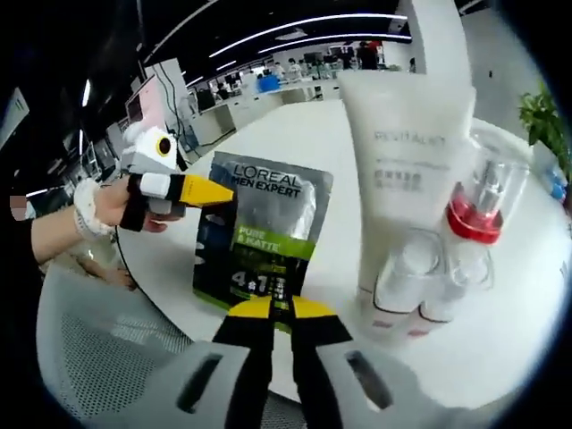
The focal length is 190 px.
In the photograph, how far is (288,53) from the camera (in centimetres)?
364.4

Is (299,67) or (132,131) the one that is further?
(299,67)

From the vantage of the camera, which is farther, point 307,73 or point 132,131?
point 307,73

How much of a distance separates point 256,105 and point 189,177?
2749 mm

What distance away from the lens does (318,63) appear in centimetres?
338.6

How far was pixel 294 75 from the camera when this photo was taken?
384.8 centimetres

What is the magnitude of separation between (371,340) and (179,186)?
0.733 feet

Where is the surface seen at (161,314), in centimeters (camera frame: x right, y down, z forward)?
(-17.6, 14.6, 20.0)

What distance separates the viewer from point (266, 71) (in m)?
4.055

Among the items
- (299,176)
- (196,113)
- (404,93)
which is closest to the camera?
(404,93)

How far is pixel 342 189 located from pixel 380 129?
242 millimetres

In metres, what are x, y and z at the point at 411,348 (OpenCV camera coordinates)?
(0.118, 0.123, 0.107)

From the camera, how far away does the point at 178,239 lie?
0.307 metres

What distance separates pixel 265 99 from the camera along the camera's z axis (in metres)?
2.302

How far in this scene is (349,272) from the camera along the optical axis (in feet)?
0.621

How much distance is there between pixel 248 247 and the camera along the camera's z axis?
0.156 meters

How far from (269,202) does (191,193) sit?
0.068 metres
